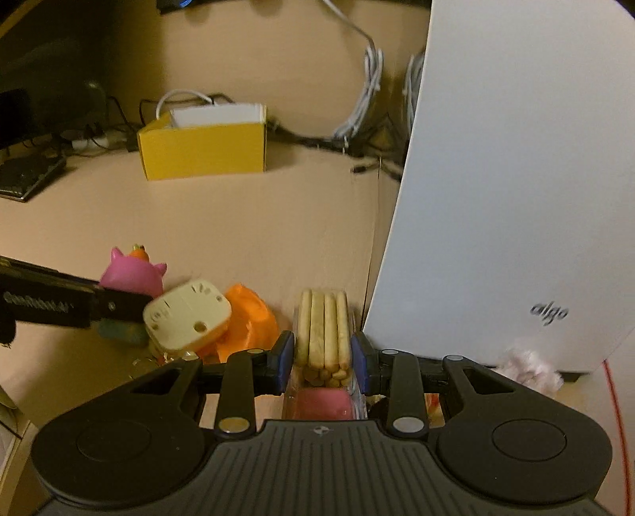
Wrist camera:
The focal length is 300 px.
Can you tell me whether the surface at <494, 482> or the white panel @ <516, 199> is closer to the camera?
Answer: the surface at <494, 482>
What's the camera's distance to the surface at <513, 373>?
Answer: 0.156 m
Find the distance between the surface at <313, 466> and the camera.
Answer: 0.046 m
Tell me how far into the scene the surface at <203, 468> sits, measured from the camera.
Answer: 0.043 m
